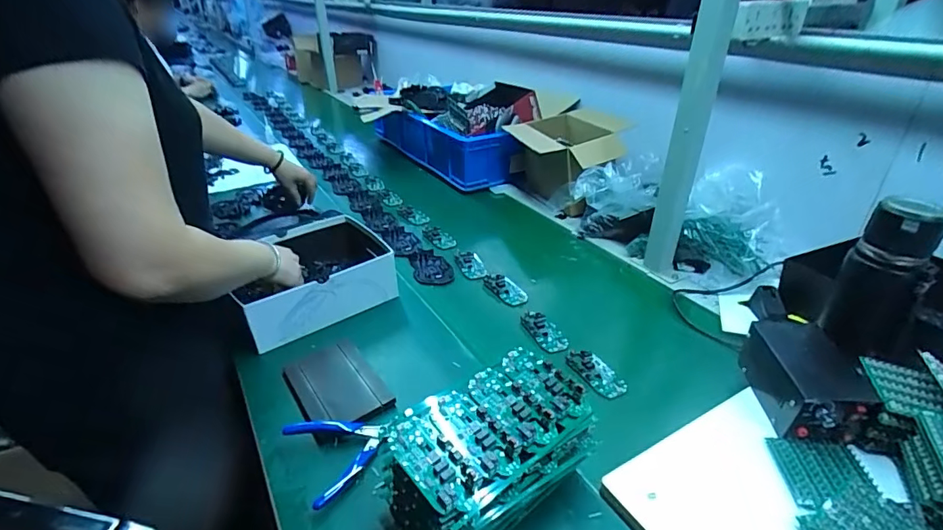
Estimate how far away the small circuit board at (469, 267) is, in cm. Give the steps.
Opposite edges: (462, 251), (479, 279)
True size ≈ 6.0 cm
Size in the image = √((479 - 462)² + (279 - 251)²) = 33 px
Focal length ≈ 470 px
Depth = focal length · true size / size in the image = 470 · 6.0 / 33 = 85.5 cm
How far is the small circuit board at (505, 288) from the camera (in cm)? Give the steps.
Opposite edges: (488, 275), (522, 305)
True size ≈ 7.8 cm
Size in the image = √((522 - 488)² + (305 - 275)²) = 45 px
Depth = focal length · true size / size in the image = 470 · 7.8 / 45 = 81.5 cm
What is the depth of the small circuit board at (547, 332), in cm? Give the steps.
Opposite edges: (526, 311), (561, 351)
True size ≈ 8.2 cm
Size in the image = √((561 - 526)² + (351 - 311)²) = 53 px
Depth = focal length · true size / size in the image = 470 · 8.2 / 53 = 72.7 cm
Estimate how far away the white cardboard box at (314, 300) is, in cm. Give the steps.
Opposite edges: (241, 312), (392, 249)
True size ≈ 25.7 cm
Size in the image = √((392 - 241)² + (312 - 249)²) = 164 px
Depth = focal length · true size / size in the image = 470 · 25.7 / 164 = 73.7 cm
